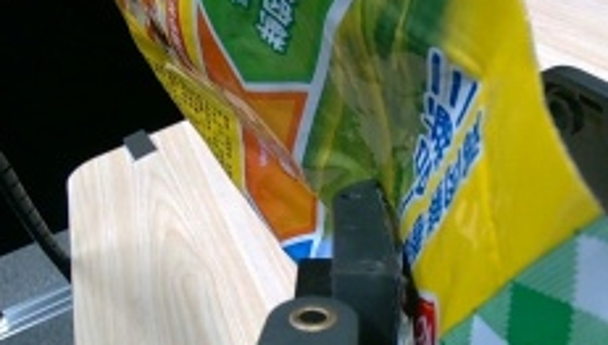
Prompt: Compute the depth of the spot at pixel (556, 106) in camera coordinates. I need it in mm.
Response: In this image, the depth of the spot at pixel (556, 106) is roughly 123 mm.

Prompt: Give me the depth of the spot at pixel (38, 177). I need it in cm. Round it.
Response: From the lens, the spot at pixel (38, 177) is about 120 cm away.

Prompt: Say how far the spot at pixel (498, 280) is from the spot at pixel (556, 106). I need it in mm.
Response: The real-world distance between the spot at pixel (498, 280) and the spot at pixel (556, 106) is approximately 65 mm.

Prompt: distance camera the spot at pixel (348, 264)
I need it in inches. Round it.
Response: The spot at pixel (348, 264) lies at roughly 3 in from the camera.

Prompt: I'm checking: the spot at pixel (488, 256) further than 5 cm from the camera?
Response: Yes

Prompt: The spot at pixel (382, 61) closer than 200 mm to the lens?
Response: Yes

